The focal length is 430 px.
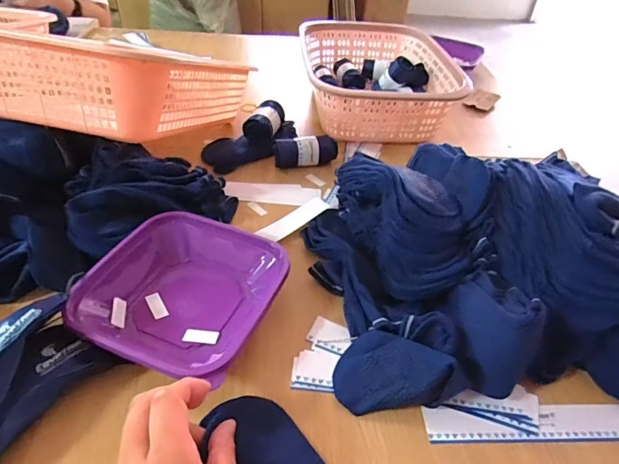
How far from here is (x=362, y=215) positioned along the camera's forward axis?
512 millimetres

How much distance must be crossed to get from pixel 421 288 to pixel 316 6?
8.556 feet

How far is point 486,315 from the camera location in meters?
0.378

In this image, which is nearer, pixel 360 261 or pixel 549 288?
pixel 549 288

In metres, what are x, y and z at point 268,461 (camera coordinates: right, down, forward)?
(-0.034, 0.187, 0.346)

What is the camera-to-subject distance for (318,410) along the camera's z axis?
0.388 meters

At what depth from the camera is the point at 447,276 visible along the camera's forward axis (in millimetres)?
447

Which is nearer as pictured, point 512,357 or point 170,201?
point 512,357

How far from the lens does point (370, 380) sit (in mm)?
397

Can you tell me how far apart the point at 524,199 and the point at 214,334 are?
36.2 centimetres

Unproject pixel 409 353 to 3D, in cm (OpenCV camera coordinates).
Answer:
(9.3, 11.3, 39.5)

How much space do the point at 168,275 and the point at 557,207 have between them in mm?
436

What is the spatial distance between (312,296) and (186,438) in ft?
0.763

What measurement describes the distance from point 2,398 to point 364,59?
0.842 meters

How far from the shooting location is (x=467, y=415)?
1.290ft

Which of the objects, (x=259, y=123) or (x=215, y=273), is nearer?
(x=215, y=273)

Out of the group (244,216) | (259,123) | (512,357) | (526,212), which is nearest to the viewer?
(512,357)

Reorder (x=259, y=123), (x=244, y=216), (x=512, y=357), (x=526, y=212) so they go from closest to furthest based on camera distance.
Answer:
(x=512, y=357) < (x=526, y=212) < (x=244, y=216) < (x=259, y=123)

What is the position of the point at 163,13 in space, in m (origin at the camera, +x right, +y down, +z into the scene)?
(-0.796, -1.194, 2.367)

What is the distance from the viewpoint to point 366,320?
44.1 centimetres

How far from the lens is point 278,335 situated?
45.0 cm

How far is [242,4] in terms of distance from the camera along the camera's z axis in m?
2.595

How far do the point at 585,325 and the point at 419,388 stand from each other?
168mm
